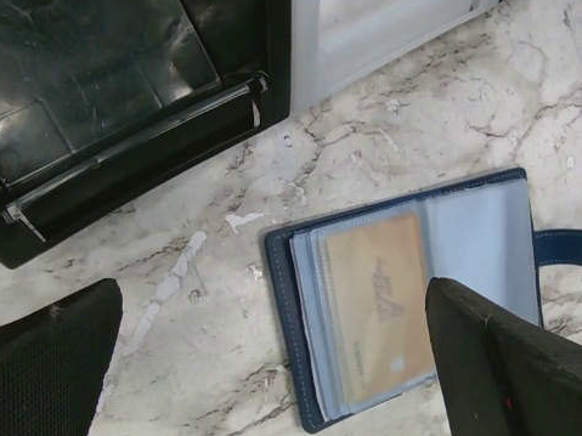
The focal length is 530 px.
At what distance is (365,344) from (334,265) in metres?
0.044

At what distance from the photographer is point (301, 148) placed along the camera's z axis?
0.826 feet

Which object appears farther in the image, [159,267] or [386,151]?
[386,151]

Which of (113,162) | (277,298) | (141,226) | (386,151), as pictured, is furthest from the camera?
(386,151)

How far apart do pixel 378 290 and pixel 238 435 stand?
97mm

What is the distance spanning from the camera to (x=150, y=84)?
0.221 m

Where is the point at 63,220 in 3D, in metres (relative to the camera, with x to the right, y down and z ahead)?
(-0.079, 0.001, 0.184)

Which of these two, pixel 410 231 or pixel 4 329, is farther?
pixel 410 231

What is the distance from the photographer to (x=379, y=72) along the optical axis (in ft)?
0.867

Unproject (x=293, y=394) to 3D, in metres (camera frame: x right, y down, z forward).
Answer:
(0.001, 0.087, 0.259)

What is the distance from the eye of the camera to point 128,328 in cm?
22.8

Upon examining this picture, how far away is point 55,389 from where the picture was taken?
0.108 metres

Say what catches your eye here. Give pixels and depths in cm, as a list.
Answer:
- gold-tan credit card (376, 305): 26.1 cm

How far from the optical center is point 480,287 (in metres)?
0.281

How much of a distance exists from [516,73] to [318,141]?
5.14 inches

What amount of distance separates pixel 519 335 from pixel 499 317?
0.011 m

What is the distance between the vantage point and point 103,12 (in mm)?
213

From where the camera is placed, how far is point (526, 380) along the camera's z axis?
0.283 feet
